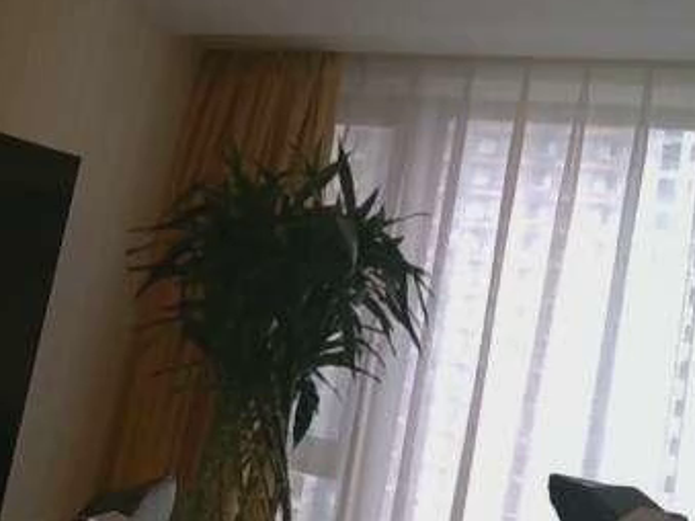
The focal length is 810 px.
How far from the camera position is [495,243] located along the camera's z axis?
8.416ft

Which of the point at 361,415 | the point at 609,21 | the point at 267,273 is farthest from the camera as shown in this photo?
the point at 361,415

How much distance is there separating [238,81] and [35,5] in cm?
76.4

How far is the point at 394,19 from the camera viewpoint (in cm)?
239.8

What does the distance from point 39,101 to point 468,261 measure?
1355mm

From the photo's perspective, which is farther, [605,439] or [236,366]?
[605,439]

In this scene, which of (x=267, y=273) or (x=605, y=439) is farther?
(x=605, y=439)

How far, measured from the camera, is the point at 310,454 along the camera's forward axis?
8.510 ft

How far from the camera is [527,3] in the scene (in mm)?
2163

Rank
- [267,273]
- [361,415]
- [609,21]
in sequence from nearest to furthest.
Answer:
1. [267,273]
2. [609,21]
3. [361,415]

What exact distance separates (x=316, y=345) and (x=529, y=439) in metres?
0.832

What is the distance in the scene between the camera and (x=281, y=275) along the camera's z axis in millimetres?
1836

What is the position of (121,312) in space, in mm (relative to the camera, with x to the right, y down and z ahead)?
(-745, 173, 2639)

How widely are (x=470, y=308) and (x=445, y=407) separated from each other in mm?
317

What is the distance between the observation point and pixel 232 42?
275.0cm

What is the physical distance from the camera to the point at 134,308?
2.688 meters

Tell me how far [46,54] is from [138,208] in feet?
1.980

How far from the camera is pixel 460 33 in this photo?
95.91 inches

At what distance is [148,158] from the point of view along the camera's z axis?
2681mm

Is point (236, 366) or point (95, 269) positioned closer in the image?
point (236, 366)

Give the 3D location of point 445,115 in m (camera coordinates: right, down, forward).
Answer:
(0.326, -0.481, 2.740)

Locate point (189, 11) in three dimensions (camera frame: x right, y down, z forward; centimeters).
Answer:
(-48.9, -76.7, 251.9)

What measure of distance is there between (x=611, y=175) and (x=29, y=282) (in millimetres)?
1710
